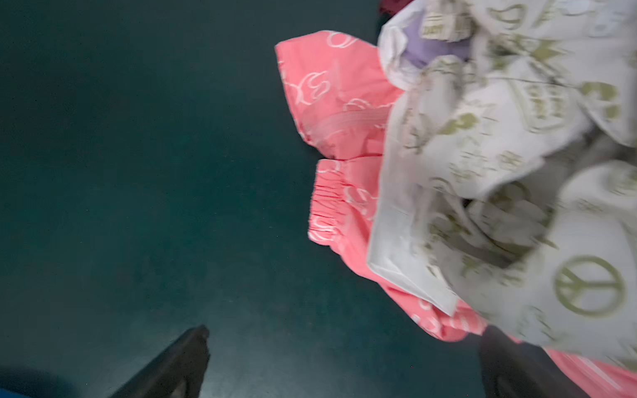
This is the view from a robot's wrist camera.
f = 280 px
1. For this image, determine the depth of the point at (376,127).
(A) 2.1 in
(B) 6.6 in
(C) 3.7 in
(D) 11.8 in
D
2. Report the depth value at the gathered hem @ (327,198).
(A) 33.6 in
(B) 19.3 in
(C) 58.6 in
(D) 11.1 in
D
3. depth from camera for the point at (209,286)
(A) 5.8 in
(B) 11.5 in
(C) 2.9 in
B
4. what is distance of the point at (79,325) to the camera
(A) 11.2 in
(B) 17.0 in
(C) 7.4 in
A
